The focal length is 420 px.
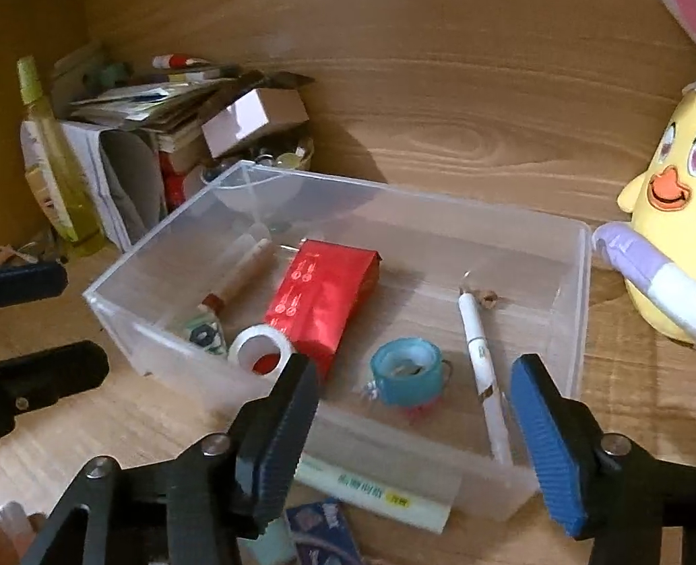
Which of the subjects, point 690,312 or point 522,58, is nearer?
point 690,312

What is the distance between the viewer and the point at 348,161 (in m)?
0.40

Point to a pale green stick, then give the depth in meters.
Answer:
(376, 491), 0.178 meters

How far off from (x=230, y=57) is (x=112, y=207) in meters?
0.19

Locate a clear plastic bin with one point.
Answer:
(575, 320)

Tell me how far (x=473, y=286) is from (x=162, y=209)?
0.29 meters

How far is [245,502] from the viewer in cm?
6.9

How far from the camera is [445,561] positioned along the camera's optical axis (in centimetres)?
15.9

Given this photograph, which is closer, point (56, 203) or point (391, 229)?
point (391, 229)

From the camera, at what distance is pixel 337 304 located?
26.1 cm

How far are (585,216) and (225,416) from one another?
12.98 inches

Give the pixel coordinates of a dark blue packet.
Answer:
(329,545)

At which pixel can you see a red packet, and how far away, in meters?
[322, 303], 0.264 meters

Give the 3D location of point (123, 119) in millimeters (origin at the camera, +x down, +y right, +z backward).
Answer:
(-131, -194, -295)

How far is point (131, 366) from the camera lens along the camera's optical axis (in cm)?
27.3

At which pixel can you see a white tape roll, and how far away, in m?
(258, 350), 0.236 m

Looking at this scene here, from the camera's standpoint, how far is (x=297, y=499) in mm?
194

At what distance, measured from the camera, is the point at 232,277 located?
0.30 metres

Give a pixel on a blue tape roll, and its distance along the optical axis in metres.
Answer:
(406, 363), 0.227 metres

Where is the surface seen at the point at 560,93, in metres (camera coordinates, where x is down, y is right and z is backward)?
(-0.148, 0.162, -0.271)

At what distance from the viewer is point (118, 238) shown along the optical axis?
36.5 centimetres

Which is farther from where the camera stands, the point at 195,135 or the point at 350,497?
the point at 195,135

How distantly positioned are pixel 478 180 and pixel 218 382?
0.918 ft
